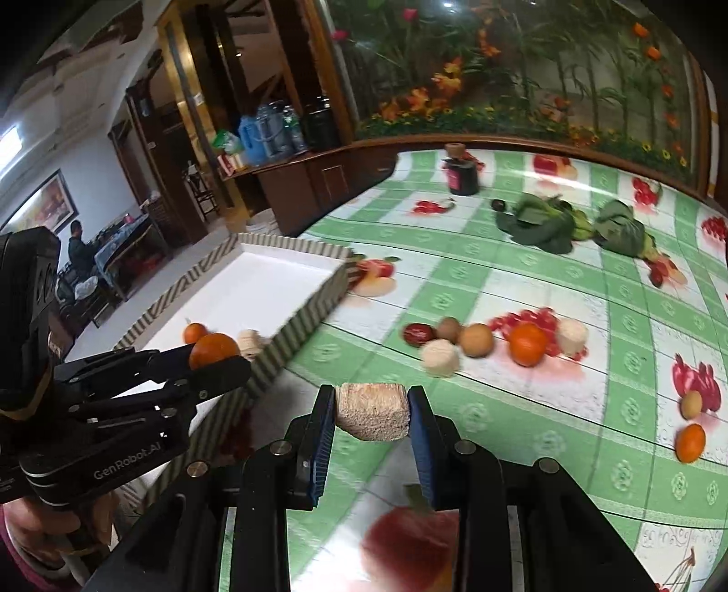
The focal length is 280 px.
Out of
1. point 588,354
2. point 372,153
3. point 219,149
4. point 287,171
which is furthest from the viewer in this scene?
point 219,149

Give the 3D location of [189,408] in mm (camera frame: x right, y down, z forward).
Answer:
(-85, 40, 111)

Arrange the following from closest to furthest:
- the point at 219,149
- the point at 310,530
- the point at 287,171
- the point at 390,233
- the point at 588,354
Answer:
1. the point at 310,530
2. the point at 588,354
3. the point at 390,233
4. the point at 287,171
5. the point at 219,149

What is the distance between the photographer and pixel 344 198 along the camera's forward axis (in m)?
0.513

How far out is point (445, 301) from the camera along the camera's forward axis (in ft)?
0.862

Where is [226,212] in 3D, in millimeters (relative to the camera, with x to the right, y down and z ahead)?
(-1191, -946, 2046)

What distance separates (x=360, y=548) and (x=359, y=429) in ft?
0.297

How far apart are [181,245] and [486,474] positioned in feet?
13.963

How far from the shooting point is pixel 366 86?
1043 mm

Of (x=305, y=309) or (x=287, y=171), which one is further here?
(x=287, y=171)

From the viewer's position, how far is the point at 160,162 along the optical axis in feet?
7.703

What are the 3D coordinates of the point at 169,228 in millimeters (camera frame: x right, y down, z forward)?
(-2694, -1304, 2992)

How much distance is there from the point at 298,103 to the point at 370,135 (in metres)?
0.473

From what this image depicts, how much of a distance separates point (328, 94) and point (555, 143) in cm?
110.5

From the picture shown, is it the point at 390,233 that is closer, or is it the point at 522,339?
the point at 522,339

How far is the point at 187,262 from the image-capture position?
2687 mm

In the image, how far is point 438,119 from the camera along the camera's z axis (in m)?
1.000

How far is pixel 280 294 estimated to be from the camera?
1.048 feet

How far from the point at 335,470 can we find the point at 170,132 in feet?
15.743

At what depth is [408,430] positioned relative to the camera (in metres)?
0.114

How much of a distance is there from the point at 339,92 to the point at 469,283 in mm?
1387

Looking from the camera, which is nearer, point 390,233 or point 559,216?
point 559,216

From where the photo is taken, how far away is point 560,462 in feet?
0.441
